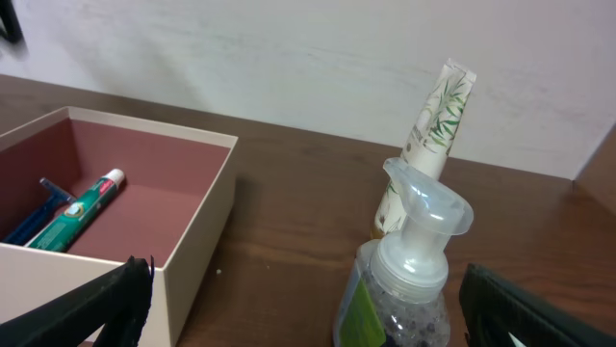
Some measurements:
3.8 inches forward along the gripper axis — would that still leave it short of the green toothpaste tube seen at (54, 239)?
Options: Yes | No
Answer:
Yes
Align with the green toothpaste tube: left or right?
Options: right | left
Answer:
left
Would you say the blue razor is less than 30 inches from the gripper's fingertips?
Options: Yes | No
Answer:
Yes
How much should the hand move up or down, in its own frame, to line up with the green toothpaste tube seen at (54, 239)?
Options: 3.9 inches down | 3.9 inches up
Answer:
3.9 inches down
